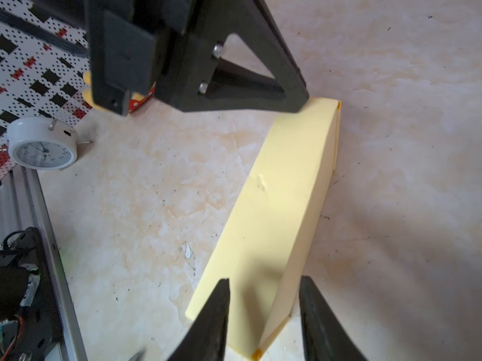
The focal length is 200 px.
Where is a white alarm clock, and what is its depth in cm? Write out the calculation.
Position in the image: (43, 146)
Endpoints: (46, 170), (49, 118)
Size in the image = sqrt((49 - 46)^2 + (170 - 118)^2) = 52 px
True size: about 9.2 cm
Distance from the camera = focal length * true size / size in the image = 200 * 9.2 / 52 = 35.4 cm
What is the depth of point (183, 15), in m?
0.071
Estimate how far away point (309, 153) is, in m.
0.127
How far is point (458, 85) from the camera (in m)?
0.219
